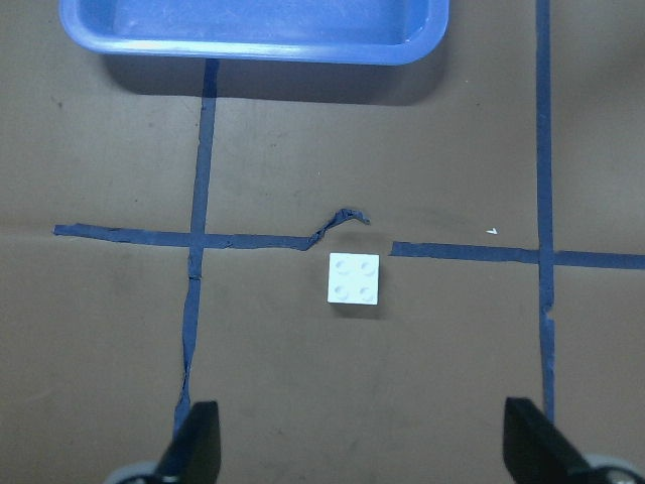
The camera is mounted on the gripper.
- Fingers up or down in cam image for the large shallow blue plastic tray near column 309, row 30: Up.
- the large shallow blue plastic tray near column 309, row 30 horizontal side vs hand: Left.
